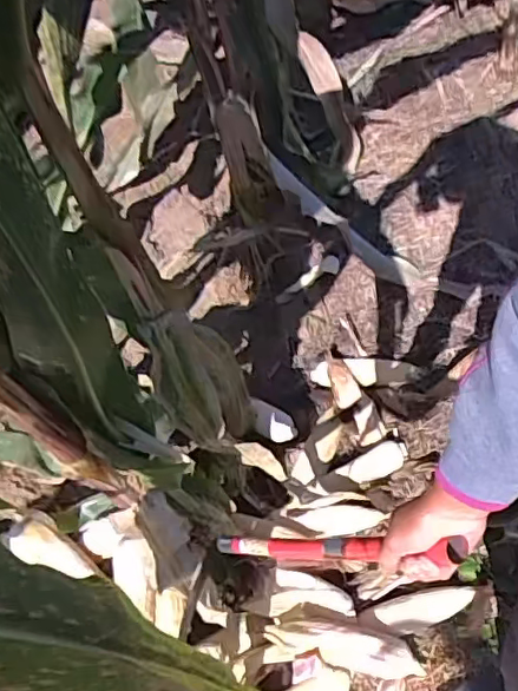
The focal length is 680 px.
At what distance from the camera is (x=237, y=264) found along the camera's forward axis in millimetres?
1654

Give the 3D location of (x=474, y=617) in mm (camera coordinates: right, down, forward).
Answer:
(370, 470, 1069)

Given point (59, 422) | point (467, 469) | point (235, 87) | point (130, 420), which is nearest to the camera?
point (467, 469)

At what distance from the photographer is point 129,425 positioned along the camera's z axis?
81.4cm

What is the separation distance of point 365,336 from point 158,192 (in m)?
0.62

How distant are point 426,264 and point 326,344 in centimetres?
29.0

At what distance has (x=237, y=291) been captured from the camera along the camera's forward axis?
65.10 inches

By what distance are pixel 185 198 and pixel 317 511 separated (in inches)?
33.84

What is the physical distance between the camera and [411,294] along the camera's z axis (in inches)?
60.04

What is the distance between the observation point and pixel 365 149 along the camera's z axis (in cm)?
180.7

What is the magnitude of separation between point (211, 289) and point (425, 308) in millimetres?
493

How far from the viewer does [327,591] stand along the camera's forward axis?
115.8cm

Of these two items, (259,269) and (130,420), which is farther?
(259,269)

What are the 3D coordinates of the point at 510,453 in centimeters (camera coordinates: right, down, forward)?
(16.8, 7.2, 42.8)

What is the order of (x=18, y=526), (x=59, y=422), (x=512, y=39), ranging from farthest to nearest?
(x=512, y=39)
(x=18, y=526)
(x=59, y=422)

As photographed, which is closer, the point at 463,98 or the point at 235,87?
the point at 235,87

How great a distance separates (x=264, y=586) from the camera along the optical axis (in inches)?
47.58

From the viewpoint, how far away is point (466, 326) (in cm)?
146.3

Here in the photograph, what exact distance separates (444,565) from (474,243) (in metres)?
1.16

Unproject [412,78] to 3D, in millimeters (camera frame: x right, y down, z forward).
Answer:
(423, -694, 1904)

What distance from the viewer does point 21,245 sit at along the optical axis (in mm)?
568

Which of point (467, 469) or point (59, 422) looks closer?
point (467, 469)

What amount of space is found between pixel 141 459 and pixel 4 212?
1.173 ft
